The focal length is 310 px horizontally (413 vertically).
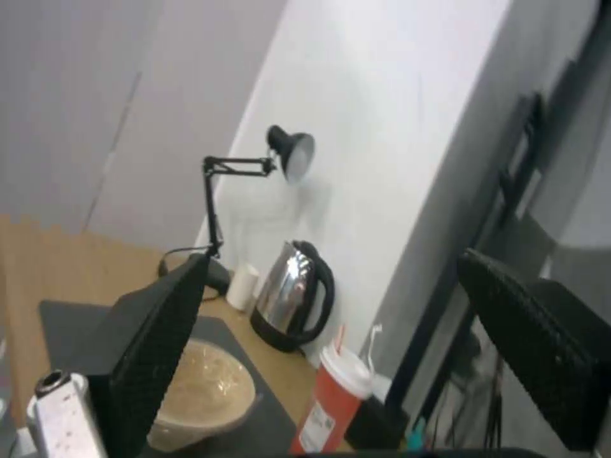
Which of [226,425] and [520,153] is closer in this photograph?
[226,425]

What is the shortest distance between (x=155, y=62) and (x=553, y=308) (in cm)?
129.2

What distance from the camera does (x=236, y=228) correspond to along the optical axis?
1221mm

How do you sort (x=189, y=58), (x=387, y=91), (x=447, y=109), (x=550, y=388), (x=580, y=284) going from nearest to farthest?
1. (x=550, y=388)
2. (x=447, y=109)
3. (x=387, y=91)
4. (x=189, y=58)
5. (x=580, y=284)

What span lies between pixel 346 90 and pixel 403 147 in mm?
266

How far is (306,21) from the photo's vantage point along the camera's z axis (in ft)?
3.85

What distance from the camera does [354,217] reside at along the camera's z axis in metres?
0.91

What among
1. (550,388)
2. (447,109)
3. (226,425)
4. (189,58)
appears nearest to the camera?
(550,388)

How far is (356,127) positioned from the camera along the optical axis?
3.148 ft

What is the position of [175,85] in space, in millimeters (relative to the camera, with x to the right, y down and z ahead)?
(-498, -414, 1164)

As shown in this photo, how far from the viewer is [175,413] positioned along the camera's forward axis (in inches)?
17.72

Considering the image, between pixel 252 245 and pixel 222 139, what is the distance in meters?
0.39

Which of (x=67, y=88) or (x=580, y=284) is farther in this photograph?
(x=580, y=284)

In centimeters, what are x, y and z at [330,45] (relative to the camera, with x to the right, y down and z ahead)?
(8.2, -48.9, 107.9)

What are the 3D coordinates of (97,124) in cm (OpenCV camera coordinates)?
(-74.5, -28.3, 108.8)

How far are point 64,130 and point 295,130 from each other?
795 millimetres

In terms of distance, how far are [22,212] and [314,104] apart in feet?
3.44

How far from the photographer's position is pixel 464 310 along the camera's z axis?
1203 mm

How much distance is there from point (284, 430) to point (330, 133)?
2.246 feet

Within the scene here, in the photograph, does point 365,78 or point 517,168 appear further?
point 365,78

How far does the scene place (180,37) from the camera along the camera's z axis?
112.6 centimetres

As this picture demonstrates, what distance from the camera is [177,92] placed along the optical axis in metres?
1.18

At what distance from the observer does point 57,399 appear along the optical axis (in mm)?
62
